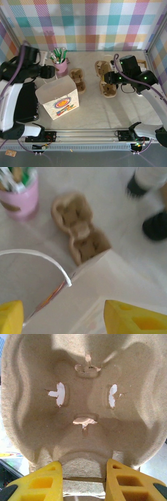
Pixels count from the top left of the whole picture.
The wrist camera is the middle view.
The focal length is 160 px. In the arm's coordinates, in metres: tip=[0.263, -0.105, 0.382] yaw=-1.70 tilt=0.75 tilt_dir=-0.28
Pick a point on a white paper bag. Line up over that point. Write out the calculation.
White paper bag: at (105, 296)
Where the gripper would land: (44, 298)
Offset right in the image: about 0.069 m
Offset up in the image: about 0.005 m
Image right, in the arm's axes = (cos(yaw), sin(yaw)) = (cos(-1.70), sin(-1.70)) = (-0.129, -0.992)
Image up, in the arm's axes = (-sin(yaw), cos(yaw)) = (0.992, -0.129)
Move = offset right * image right + offset up * image up = 0.069 * (-0.129, -0.992) + 0.005 * (0.992, -0.129) = (-0.004, -0.069) m
Target = tip + move = (0.263, -0.105) + (-0.004, -0.069) = (0.259, -0.174) m
Length of the move = sqrt((-0.004)^2 + (-0.069)^2) = 0.069 m
Lined up to begin with (within 0.02 m)? 0.069 >= 0.02, so no
